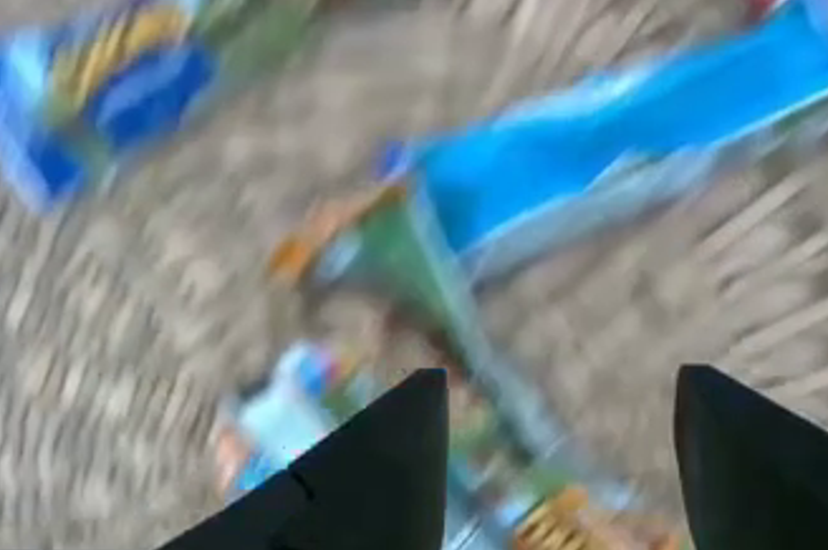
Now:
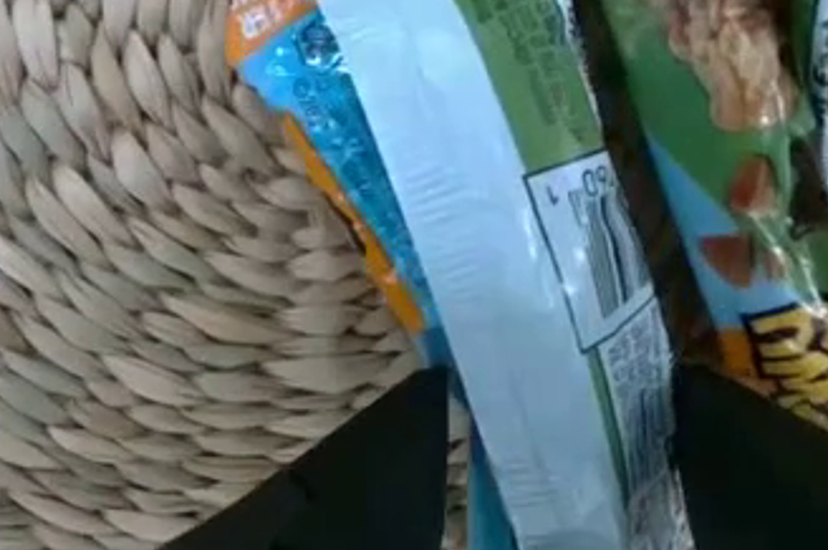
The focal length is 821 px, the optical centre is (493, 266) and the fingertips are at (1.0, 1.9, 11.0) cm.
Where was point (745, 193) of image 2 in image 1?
[486, 458]
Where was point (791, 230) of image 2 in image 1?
[516, 478]
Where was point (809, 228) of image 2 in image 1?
[524, 464]
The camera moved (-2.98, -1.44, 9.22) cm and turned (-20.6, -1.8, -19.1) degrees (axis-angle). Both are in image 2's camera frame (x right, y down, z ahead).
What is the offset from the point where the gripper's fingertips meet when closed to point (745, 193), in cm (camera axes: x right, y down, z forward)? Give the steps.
In image 1: (486, 458)
Lens distortion: small
Without the rotation = (486, 458) rotated by (20.6, 1.8, 19.1) degrees = (499, 156)
Parallax in x = 499 - 745 = -246 px
Pixels from centre = 499 - 493 = 6 px
Depth = (focal length * move right - pixels from centre * move ahead) / parallax = (821 * (-2.98) - 6 * 9.22) / (-246) = (-2446.58 - 55.32) / (-246) = -2501.9 / (-246) = 10.2 cm
Right of the camera = (x - centre x) * depth / focal length = (745 - 493) * 10.2 / 821 = 3.1 cm
Down from the camera = (y - centre y) * depth / focal length = (193 - 266) * 10.2 / 821 = -0.9 cm
Offset = (right, down, depth) - fingertips = (3.1, -0.9, 10.2) - (1.0, 1.9, 11.0) = (2.1, -2.8, -0.8) cm
Is that point where the fingertips would close? no
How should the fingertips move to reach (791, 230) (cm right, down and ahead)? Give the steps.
In image 1: (516, 478)
Lens distortion: small
Without the rotation = (516, 478) rotated by (20.6, 1.8, 19.1) degrees = (520, 184)
Parallax in x = 520 - 791 = -271 px
Pixels from centre = 520 - 493 = 27 px
Depth = (focal length * move right - pixels from centre * move ahead) / parallax = (821 * (-2.98) - 27 * 9.22) / (-271) = (-2446.58 - 248.94) / (-271) = -2695.52 / (-271) = 9.9 cm
Right of the camera = (x - centre x) * depth / focal length = (791 - 493) * 9.9 / 821 = 3.6 cm
Down from the camera = (y - centre y) * depth / focal length = (230 - 266) * 9.9 / 821 = -0.4 cm
Offset = (right, down, depth) - fingertips = (3.6, -0.4, 9.9) - (1.0, 1.9, 11.0) = (2.6, -2.3, -1.1) cm
Is that point where the fingertips would close? no
